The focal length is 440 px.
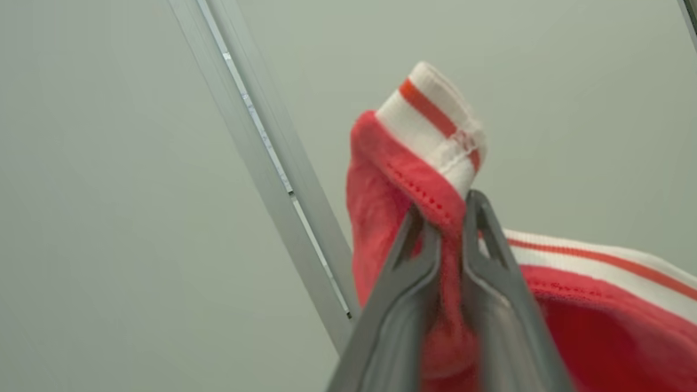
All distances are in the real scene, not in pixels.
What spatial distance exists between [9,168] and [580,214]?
0.780m

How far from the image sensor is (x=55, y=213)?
0.492 metres

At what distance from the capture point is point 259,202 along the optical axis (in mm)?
566

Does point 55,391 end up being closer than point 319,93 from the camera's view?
Yes

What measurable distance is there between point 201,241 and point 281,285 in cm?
10.5

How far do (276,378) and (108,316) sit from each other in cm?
19.1

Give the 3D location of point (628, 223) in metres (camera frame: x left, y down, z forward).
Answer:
(-0.532, 0.053, 0.747)

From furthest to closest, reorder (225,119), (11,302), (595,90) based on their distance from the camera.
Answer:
(595,90) → (225,119) → (11,302)

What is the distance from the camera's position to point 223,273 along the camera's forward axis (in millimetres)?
543

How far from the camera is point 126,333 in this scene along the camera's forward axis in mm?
503

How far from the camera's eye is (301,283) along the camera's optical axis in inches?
22.52

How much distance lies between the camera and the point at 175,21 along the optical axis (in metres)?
0.556

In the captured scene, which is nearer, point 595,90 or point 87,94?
point 87,94

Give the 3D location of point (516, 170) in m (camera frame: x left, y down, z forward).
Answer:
(-0.280, -0.043, 0.690)

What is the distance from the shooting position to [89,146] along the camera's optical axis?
1.673ft

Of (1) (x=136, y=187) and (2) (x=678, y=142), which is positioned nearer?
(1) (x=136, y=187)

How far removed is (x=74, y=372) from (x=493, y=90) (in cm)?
65.1

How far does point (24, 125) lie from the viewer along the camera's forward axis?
490 millimetres

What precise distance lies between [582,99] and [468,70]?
247 mm

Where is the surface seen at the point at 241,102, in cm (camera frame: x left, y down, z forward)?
(13.0, -11.8, 57.0)

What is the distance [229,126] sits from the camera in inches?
22.18

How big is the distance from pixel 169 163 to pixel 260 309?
7.85 inches

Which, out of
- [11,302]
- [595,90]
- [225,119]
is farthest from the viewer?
[595,90]
